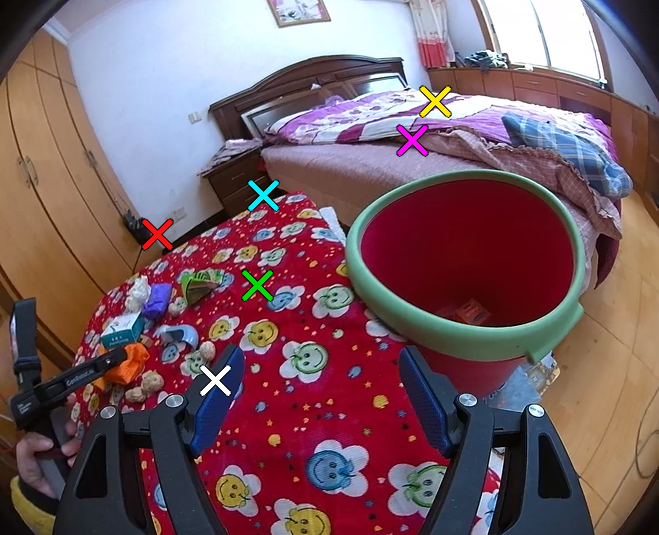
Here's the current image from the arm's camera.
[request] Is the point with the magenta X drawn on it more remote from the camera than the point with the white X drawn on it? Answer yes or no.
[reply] yes
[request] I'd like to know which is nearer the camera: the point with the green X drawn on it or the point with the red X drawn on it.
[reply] The point with the green X drawn on it is nearer the lens.
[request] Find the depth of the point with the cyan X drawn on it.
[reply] Roughly 174.9cm.
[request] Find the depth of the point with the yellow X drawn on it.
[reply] Depth: 134.4cm.
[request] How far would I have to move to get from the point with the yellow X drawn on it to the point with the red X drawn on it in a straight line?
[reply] Roughly 238.0cm in a straight line.
